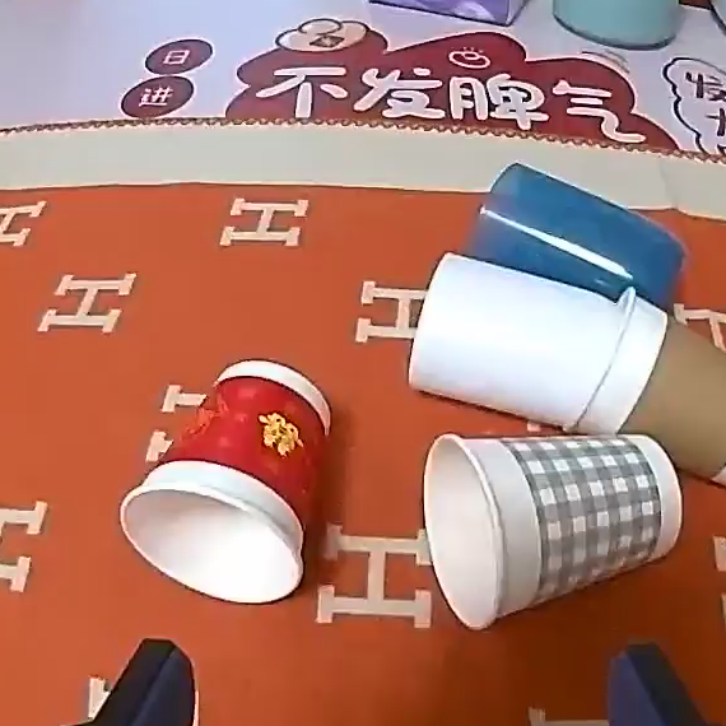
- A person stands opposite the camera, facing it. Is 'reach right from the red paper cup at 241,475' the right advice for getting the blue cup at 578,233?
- No
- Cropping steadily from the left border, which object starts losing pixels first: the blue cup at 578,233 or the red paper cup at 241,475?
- The red paper cup
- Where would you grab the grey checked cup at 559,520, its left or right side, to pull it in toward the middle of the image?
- Left
